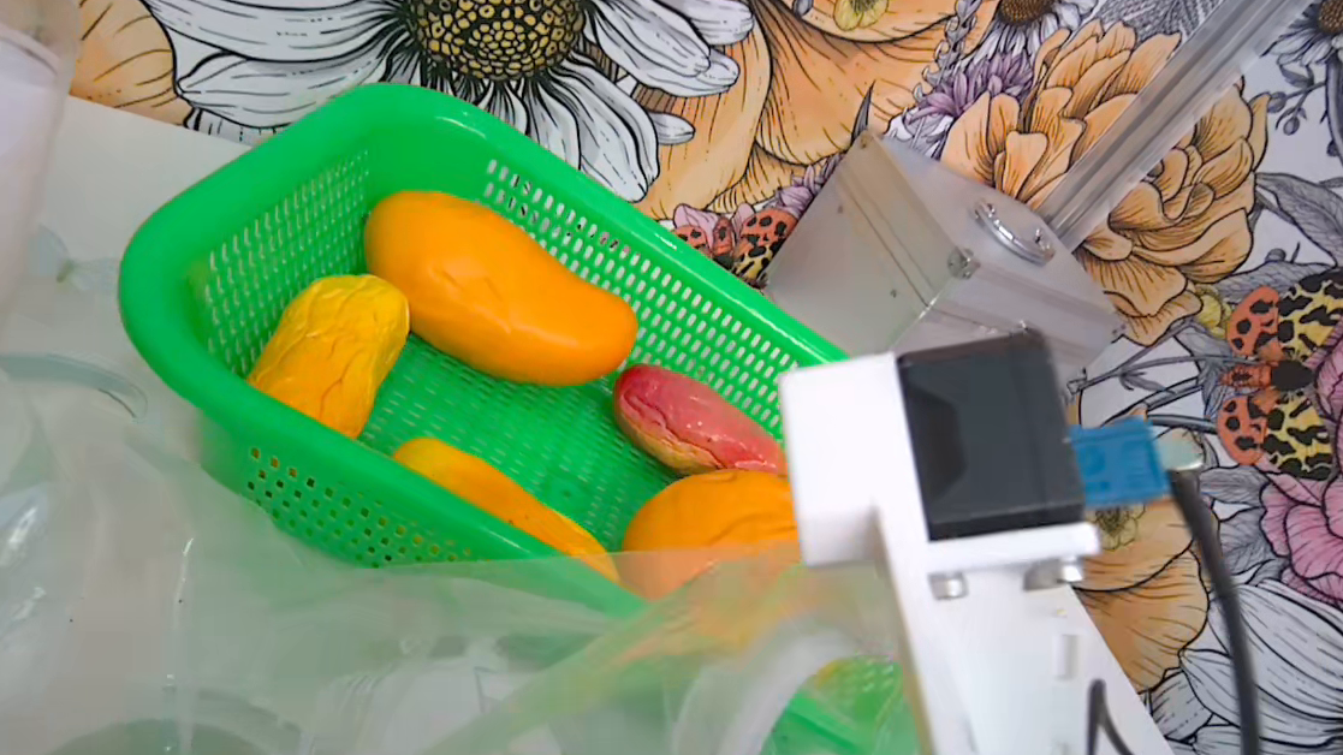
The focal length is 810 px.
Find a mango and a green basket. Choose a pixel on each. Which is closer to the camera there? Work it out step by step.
Mango: at (503, 304), depth ≈ 43.2 cm
Green basket: at (262, 229), depth ≈ 34.5 cm
Compare the depths: 34.5 < 43.2
Answer: green basket
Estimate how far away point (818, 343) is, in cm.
51.1
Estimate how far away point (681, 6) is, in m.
0.523
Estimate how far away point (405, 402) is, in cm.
42.7
